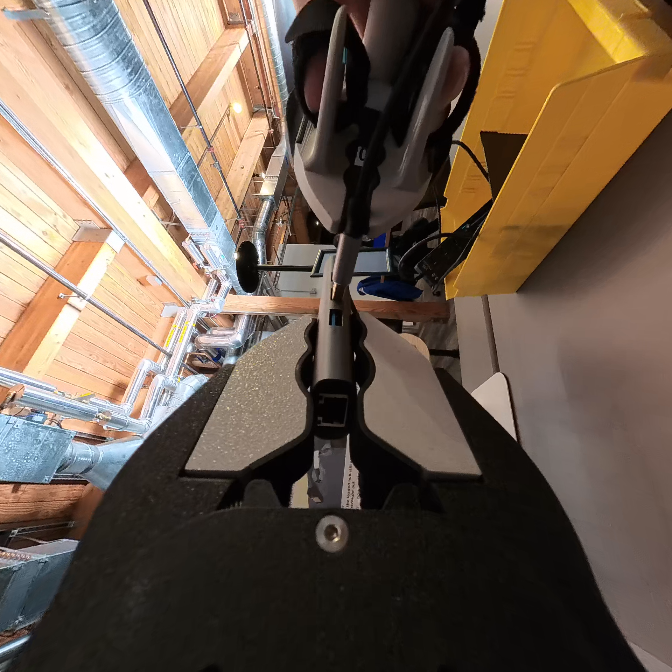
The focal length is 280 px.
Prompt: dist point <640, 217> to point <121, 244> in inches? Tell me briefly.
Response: The distance is about 126.4 inches.

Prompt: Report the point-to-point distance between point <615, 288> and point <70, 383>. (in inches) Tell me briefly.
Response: That's roughly 133.3 inches.

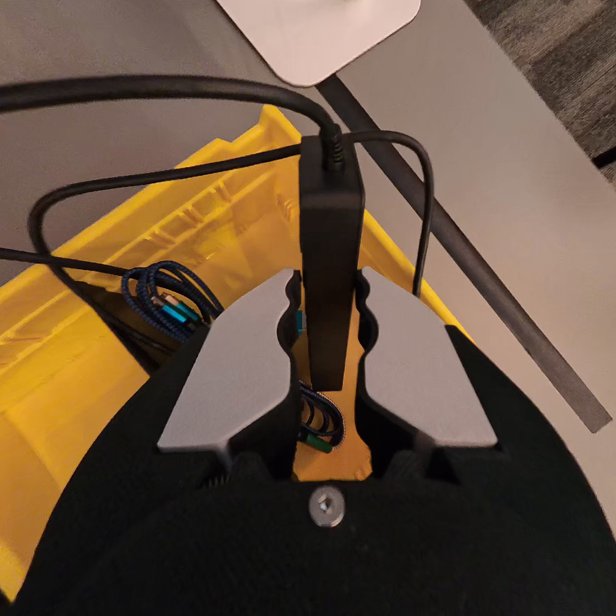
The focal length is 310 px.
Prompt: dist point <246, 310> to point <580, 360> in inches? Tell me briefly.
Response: The distance is about 12.7 inches.

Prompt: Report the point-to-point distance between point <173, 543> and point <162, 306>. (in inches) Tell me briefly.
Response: That's roughly 5.9 inches.

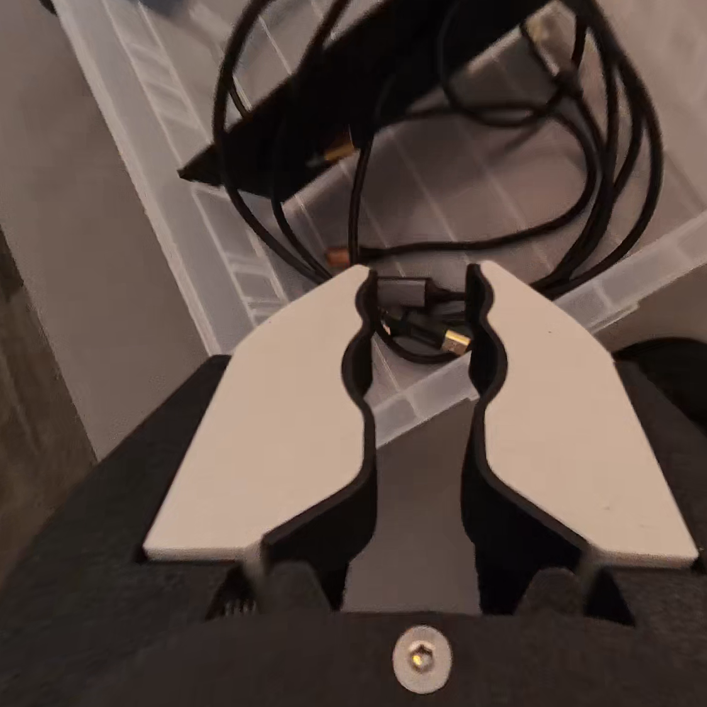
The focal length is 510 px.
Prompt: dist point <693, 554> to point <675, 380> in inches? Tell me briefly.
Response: The distance is about 6.9 inches.

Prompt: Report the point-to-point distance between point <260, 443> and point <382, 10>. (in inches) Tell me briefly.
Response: That's roughly 7.5 inches.

